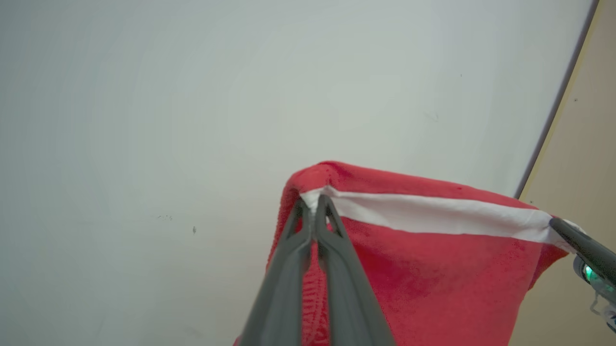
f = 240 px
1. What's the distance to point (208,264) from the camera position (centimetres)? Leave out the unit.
26.3
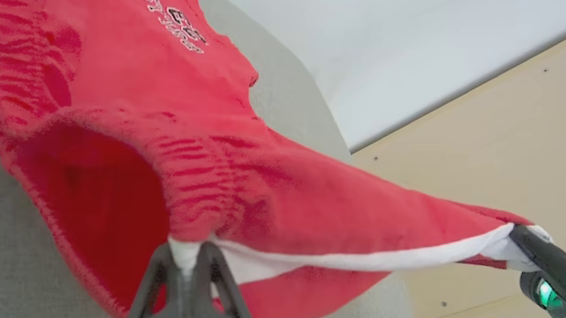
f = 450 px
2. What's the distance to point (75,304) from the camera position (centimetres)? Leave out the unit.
17.1
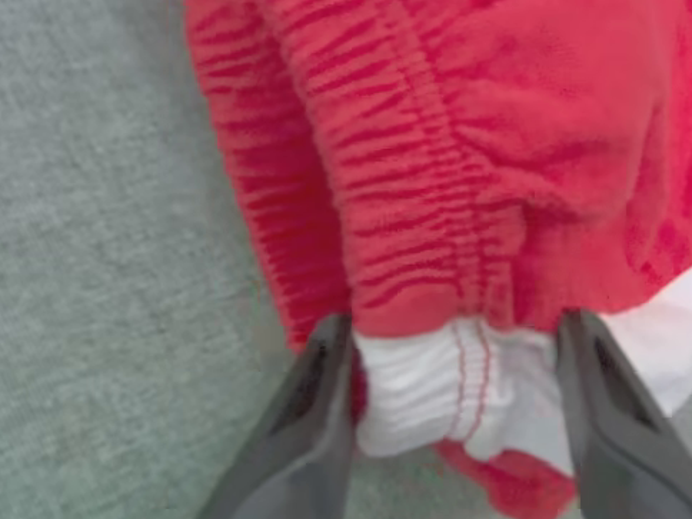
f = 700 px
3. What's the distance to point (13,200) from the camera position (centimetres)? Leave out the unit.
9.7
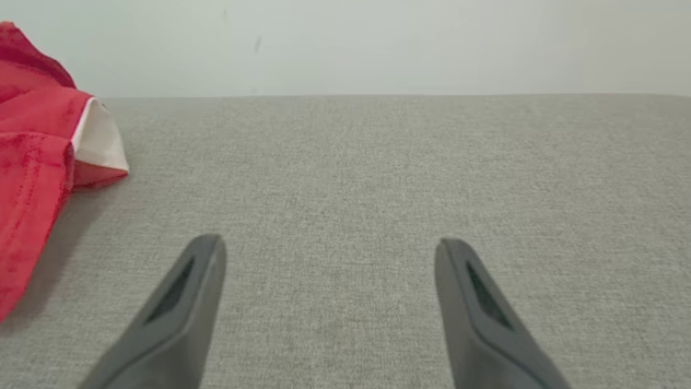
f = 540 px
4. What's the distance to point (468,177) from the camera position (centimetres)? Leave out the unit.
31.0
